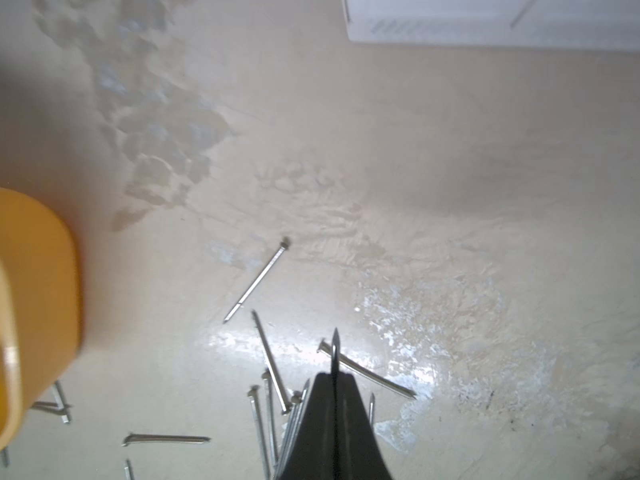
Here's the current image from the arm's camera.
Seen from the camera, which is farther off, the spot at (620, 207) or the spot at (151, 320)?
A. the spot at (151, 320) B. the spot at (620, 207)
A
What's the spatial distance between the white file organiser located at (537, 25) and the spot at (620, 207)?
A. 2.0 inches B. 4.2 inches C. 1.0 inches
B
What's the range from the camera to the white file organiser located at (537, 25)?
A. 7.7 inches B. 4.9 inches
B
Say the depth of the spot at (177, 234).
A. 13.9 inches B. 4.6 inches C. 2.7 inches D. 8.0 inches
D
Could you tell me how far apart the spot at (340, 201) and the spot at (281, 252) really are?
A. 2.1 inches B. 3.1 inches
A
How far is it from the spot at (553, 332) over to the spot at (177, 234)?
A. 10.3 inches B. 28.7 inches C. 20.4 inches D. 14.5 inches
A
